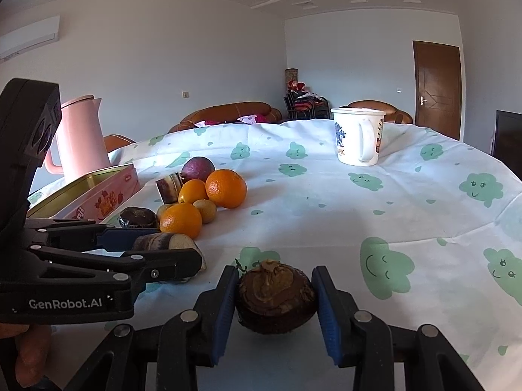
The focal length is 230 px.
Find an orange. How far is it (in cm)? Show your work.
Location: (226, 186)
Opposite edges: (206, 188), (247, 188)
Size in pixels = 247 - 206 = 41 px
Physical size ~ 4.6 cm
Depth = focal length * physical size / size in pixels = 230 * 4.6 / 41 = 25.8 cm
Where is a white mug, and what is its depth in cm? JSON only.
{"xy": [359, 127], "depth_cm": 33.8}
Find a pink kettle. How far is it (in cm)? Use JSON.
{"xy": [82, 149], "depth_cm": 39.8}
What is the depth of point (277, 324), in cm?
9.3
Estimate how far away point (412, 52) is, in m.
2.710
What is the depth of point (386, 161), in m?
0.375
